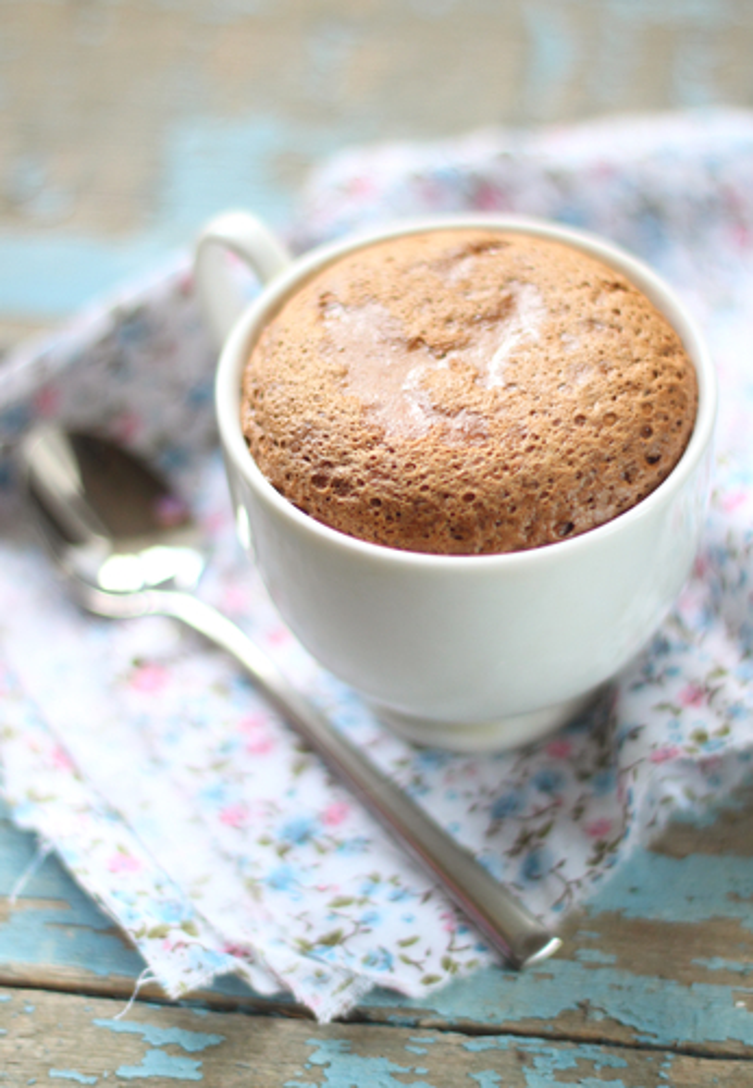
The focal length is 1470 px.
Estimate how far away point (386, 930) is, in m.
0.24
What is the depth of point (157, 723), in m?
0.28
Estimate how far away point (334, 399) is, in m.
0.24
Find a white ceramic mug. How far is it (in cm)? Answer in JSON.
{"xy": [458, 606], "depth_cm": 22.4}
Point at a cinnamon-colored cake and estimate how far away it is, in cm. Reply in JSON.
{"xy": [468, 392], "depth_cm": 23.4}
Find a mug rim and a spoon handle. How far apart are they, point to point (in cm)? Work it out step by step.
Mug rim: pixel (460, 223), depth ≈ 26.9 cm
Spoon handle: pixel (379, 795), depth ≈ 25.7 cm
Offset across the image ≈ 10.4 cm
Depth offset = 26.9 - 25.7 = 1.2 cm
Distance = √(offset across the image² + depth offset²) = √(10.4² + 1.2²) = 10.5 cm
